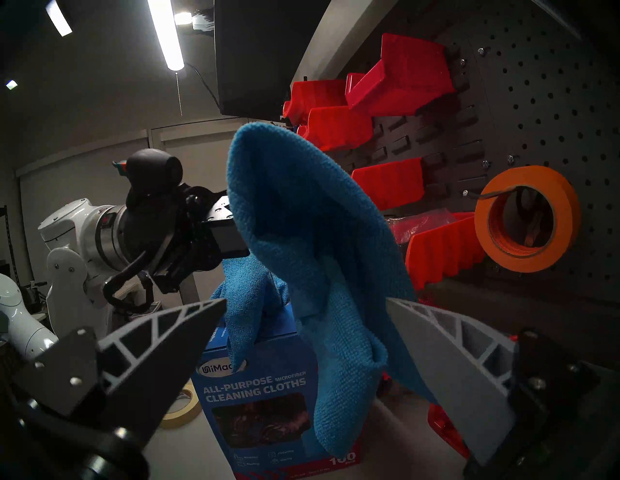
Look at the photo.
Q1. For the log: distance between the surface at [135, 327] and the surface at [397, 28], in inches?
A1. 22.3 in

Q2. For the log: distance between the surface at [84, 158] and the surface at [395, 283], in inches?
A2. 126.8 in

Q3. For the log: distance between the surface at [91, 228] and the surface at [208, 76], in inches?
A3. 112.7 in

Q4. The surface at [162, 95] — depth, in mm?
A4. 2277 mm

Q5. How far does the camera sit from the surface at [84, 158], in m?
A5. 2.086 m

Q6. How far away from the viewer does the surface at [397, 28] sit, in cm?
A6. 37.1 cm

